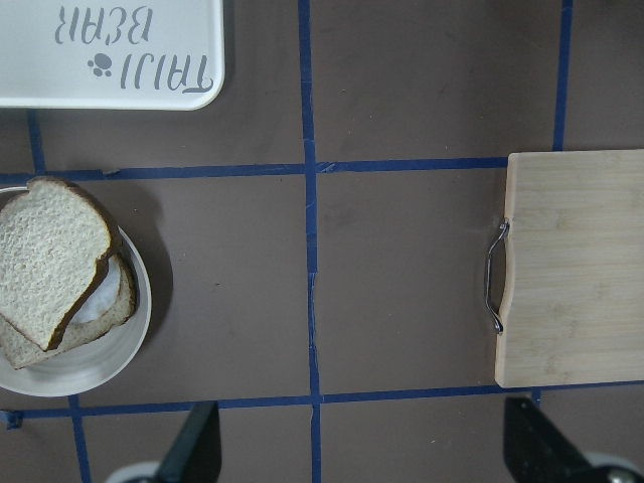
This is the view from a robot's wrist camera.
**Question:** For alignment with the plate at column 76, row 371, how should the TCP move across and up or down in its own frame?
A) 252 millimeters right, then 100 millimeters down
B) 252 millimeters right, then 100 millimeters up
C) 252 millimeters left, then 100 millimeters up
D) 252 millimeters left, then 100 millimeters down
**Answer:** D

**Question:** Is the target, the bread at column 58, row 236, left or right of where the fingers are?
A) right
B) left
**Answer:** B

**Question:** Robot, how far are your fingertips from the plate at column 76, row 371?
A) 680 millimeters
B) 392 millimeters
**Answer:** B

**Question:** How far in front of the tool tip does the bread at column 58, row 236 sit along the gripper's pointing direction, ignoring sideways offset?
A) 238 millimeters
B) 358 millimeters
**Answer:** A

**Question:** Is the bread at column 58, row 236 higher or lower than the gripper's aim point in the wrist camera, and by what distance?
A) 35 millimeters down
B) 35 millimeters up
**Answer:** B

